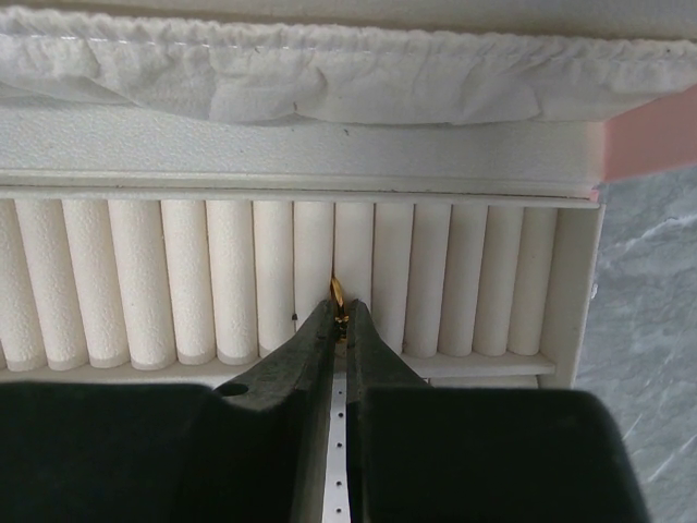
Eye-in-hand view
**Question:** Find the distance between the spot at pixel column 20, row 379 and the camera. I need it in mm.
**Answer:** From where the picture was taken, the spot at pixel column 20, row 379 is about 136mm away.

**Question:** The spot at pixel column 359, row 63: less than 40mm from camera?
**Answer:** no

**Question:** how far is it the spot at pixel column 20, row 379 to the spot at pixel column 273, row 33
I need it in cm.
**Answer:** The distance separating the spot at pixel column 20, row 379 and the spot at pixel column 273, row 33 is roughly 13.8cm.

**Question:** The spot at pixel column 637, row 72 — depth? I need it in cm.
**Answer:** Along the camera's viewing axis, the spot at pixel column 637, row 72 is 8.9cm out.

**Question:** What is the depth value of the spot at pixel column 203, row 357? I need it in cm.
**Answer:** In camera coordinates, the spot at pixel column 203, row 357 has a depth of 14.4cm.

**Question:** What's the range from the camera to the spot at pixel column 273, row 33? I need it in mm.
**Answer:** The camera is separated from the spot at pixel column 273, row 33 by 71mm.

